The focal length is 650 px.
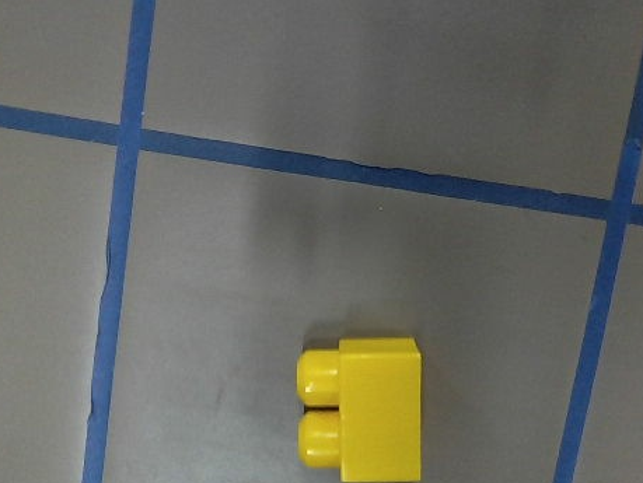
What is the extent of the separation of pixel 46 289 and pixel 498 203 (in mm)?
221

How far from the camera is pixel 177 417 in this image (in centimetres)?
32.4

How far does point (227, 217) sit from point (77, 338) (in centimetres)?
9.5

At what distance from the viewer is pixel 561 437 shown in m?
0.322

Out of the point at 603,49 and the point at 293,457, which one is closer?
the point at 603,49

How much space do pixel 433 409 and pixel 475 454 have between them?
1.27 inches

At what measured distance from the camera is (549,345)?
12.50 inches

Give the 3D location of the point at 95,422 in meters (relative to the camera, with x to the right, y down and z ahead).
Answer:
(-0.113, 0.090, 0.325)

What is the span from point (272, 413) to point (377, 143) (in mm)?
143

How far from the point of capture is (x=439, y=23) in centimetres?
30.3

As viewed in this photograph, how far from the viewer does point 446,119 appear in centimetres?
30.7

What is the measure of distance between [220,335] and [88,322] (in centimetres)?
6.4

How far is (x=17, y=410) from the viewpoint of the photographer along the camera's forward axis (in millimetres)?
324

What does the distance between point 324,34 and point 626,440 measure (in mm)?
251

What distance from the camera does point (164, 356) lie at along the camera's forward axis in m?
0.321

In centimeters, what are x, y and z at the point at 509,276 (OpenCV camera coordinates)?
(9.2, 1.7, 31.4)

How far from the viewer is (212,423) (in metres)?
0.324

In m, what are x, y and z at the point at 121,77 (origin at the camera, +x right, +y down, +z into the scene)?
(-0.092, -0.075, 0.307)

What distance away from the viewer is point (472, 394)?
12.63 inches
